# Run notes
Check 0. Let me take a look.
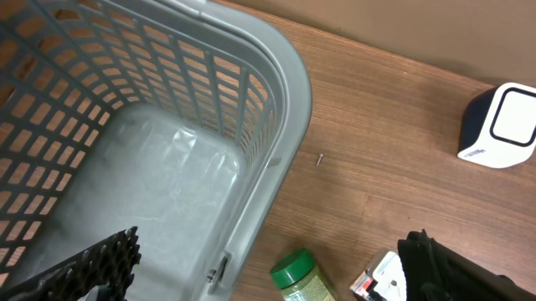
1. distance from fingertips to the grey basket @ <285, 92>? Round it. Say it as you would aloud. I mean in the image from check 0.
twelve centimetres
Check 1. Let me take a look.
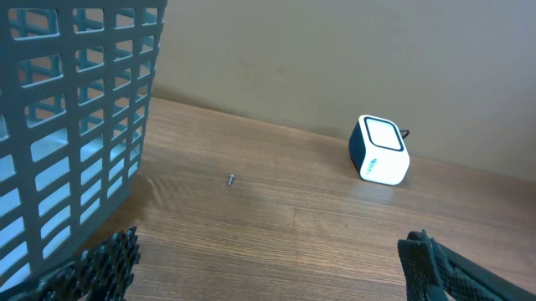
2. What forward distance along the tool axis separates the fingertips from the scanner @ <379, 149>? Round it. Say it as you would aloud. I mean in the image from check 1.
thirty-seven centimetres
